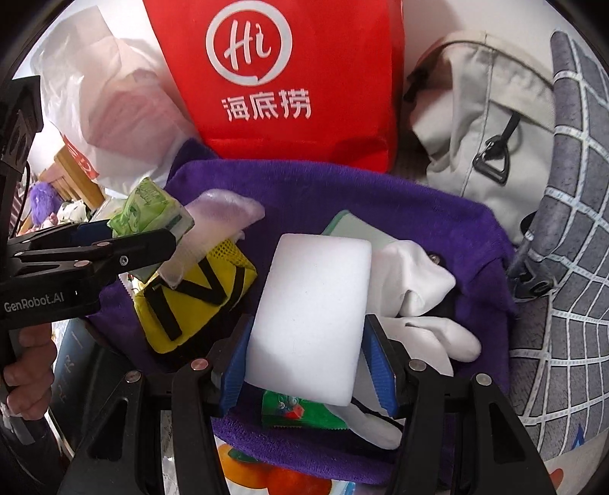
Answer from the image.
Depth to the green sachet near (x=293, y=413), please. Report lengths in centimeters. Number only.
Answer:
11.9
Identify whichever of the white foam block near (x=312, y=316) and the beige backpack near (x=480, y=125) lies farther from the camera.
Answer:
beige backpack
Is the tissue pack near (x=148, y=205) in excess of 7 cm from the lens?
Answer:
Yep
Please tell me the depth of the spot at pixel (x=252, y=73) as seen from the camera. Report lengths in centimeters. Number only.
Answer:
15.9
